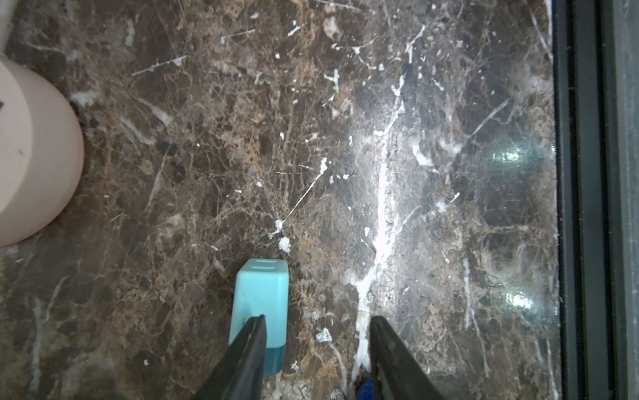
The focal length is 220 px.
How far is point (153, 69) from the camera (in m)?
0.143
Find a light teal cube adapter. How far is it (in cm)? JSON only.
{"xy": [260, 297], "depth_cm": 10.7}
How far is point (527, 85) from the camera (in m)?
0.182
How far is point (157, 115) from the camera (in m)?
0.142
